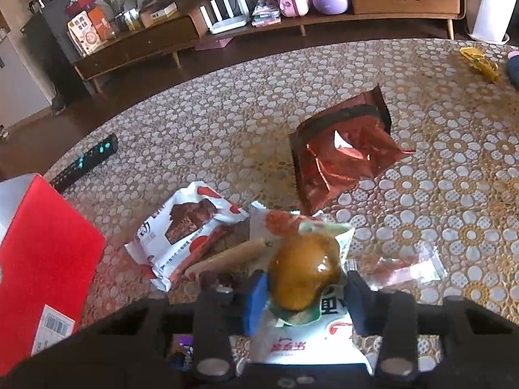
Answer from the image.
> Quick one: is the brown foil bag under 4 inches wide? Reply YES or NO.
YES
> The red box near (46, 251) is how far from the black remote near (104, 148)? Report lengths in inches. Digits only.
8.3
> Who's closer to the camera, the brown egg-shaped snack or the brown foil bag?
brown egg-shaped snack
> In three-dimensional space, how far apart are the brown egg-shaped snack near (305, 266) and the brown foil bag near (344, 145)? Report lengths in inches. Digits only.
4.0
